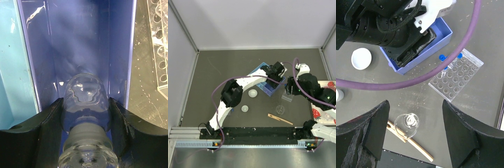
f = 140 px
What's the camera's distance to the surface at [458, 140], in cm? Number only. 9.2
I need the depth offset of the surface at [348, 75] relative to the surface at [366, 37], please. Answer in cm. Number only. 25.2
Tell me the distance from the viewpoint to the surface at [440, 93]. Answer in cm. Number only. 38.6
